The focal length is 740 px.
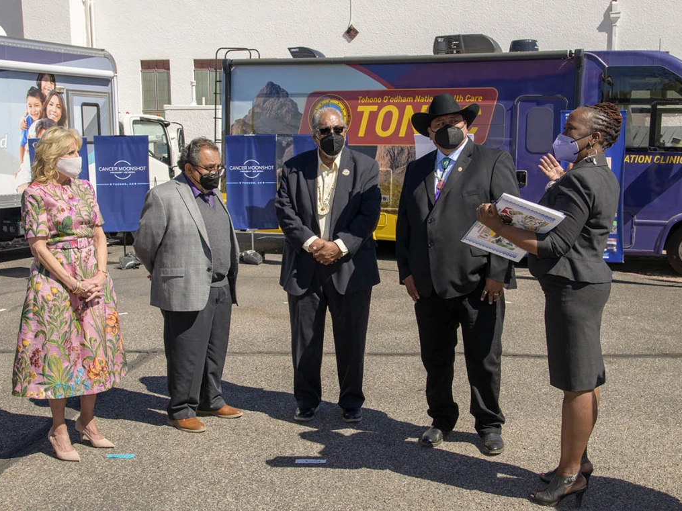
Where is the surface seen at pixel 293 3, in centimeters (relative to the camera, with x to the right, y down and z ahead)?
(-115, -607, 1792)

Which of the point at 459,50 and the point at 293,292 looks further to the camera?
the point at 459,50

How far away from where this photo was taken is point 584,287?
3496 millimetres

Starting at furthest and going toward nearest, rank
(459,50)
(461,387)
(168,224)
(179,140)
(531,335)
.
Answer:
1. (179,140)
2. (459,50)
3. (531,335)
4. (461,387)
5. (168,224)

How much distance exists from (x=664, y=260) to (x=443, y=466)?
9083mm

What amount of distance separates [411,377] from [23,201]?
9.90ft

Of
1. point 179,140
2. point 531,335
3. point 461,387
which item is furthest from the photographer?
point 179,140

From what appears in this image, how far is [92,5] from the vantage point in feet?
61.5

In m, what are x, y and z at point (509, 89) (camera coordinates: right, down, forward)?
(2.33, -2.29, 10.23)

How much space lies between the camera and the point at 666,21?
15.8 meters

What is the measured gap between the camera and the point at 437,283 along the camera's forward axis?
13.9ft

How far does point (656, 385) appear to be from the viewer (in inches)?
214

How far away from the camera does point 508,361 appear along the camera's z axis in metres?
6.09

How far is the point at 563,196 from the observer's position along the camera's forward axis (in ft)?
11.3

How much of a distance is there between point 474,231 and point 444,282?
0.53m

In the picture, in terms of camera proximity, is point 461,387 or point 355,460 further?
point 461,387

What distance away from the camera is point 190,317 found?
457cm

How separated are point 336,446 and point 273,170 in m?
6.83

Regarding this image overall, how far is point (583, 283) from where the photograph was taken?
349 cm

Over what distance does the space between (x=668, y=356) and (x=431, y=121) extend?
3.32 metres

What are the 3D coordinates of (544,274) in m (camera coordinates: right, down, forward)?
(0.98, 0.09, 3.56)

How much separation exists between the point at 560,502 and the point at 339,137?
2515 millimetres
